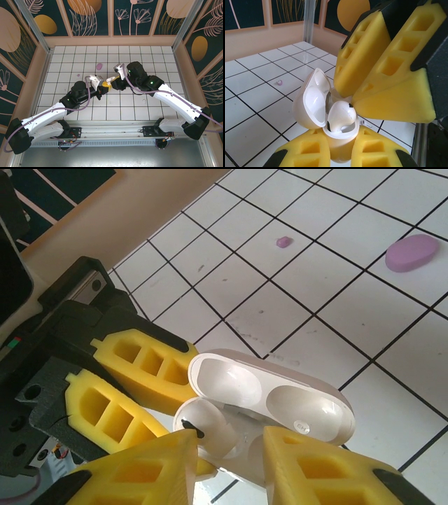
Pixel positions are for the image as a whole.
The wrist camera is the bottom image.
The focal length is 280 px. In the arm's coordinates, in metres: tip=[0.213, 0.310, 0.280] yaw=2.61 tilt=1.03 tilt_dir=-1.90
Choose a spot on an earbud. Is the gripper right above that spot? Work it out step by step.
Earbud: pixel (203, 429)
Spot straight below the gripper: (234, 444)
Offset right in the picture: about -0.008 m
Offset up in the picture: about 0.004 m
Picture right, in the arm's axes = (cos(yaw), sin(yaw)) = (cos(2.61), sin(2.61)) = (-0.862, 0.507)
Picture up, in the arm's axes = (-sin(yaw), cos(yaw)) = (-0.507, -0.862)
Move = offset right * picture right + offset up * picture up = -0.008 * (-0.862, 0.507) + 0.004 * (-0.507, -0.862) = (0.005, -0.008) m
Target = tip + move = (0.213, 0.310) + (0.005, -0.008) = (0.218, 0.302) m
Length of the move = sqrt(0.005^2 + (-0.008)^2) = 0.009 m
Lined up (within 0.02 m)? 0.009 < 0.02, so yes
